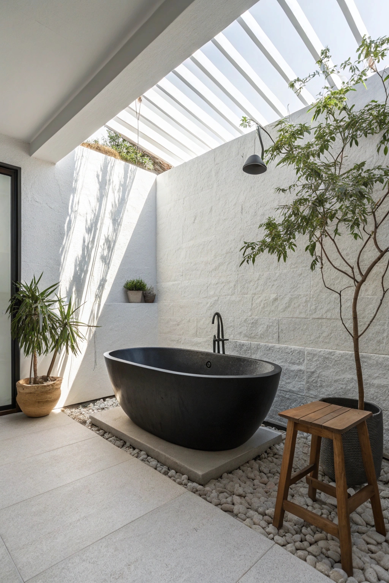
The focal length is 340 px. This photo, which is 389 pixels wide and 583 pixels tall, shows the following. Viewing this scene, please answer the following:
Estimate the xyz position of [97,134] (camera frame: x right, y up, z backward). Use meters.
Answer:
(-1.30, 2.09, -4.52)

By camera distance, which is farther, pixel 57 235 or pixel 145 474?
pixel 57 235

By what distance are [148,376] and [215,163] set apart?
2498mm

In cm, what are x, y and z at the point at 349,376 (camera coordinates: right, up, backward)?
(119, -65, -259)

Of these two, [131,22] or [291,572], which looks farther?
[131,22]

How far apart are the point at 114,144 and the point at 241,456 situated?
4.19m

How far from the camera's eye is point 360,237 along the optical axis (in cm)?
225

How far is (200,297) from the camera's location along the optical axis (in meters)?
3.87

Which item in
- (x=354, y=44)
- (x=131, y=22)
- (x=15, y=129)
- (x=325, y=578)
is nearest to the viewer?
(x=325, y=578)

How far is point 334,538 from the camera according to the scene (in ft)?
5.21

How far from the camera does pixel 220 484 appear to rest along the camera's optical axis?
203 cm

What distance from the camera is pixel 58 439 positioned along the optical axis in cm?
271

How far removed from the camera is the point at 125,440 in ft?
8.66

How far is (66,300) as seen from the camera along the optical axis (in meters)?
3.66

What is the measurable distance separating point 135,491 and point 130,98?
2.67 m

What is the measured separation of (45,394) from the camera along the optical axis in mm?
3119

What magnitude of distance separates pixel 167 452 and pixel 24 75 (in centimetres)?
288

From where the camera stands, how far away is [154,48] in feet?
6.65

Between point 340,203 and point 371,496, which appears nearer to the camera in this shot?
point 371,496

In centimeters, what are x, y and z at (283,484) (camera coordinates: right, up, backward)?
(43, -93, -163)

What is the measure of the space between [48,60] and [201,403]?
2534mm

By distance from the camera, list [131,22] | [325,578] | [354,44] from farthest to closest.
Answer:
[354,44] > [131,22] > [325,578]

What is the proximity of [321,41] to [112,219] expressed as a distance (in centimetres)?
270
